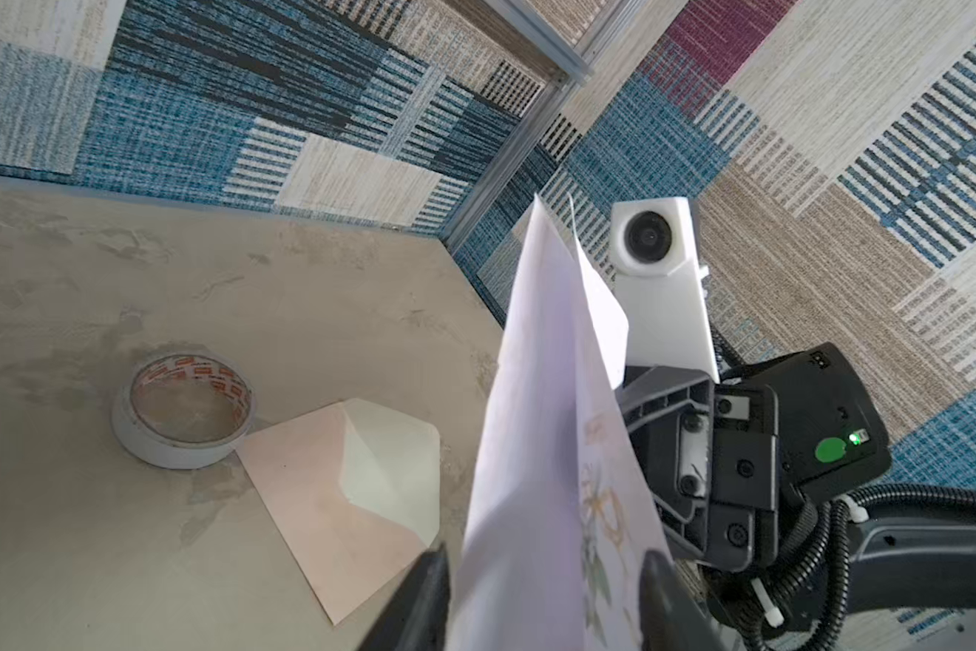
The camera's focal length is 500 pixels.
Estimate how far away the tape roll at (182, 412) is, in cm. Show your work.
True size: about 9.3 cm
Edges: (180, 468), (186, 351)
Size in the image = sqrt((186 - 180)^2 + (468 - 351)^2) = 117 px
Depth = focal length * true size / size in the image = 500 * 9.3 / 117 = 39.7 cm
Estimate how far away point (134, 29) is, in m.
0.450
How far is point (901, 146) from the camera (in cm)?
62.6
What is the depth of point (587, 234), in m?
0.853
